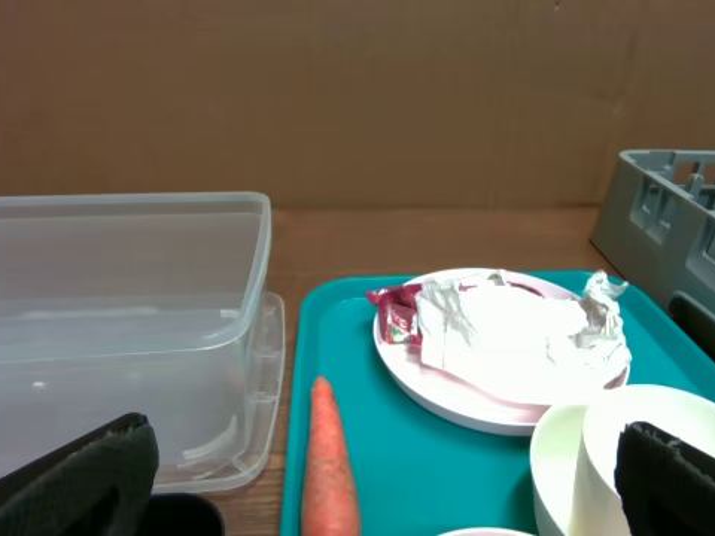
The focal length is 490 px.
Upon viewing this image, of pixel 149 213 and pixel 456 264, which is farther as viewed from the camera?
pixel 456 264

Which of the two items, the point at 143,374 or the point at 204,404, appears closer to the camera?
the point at 143,374

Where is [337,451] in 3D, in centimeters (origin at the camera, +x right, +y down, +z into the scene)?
(-1.1, 10.1, 26.6)

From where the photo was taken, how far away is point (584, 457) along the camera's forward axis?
0.608ft

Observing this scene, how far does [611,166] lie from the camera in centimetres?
59.8

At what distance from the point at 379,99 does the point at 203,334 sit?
1.085 feet

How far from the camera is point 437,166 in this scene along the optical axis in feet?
1.949

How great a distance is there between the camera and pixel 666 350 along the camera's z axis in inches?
14.35

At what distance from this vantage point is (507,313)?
33.6cm

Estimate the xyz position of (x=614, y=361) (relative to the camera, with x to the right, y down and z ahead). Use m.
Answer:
(0.176, 0.064, 0.319)

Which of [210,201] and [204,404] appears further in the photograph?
[210,201]

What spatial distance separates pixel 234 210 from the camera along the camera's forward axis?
0.374 m

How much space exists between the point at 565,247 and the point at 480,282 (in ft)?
0.623

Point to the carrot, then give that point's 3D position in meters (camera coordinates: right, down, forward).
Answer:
(331,469), at (-0.013, 0.105, 0.252)

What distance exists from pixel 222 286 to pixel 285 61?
276mm

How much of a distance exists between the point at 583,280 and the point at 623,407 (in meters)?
0.264

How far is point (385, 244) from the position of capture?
53.4 cm

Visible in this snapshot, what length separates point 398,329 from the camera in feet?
1.176
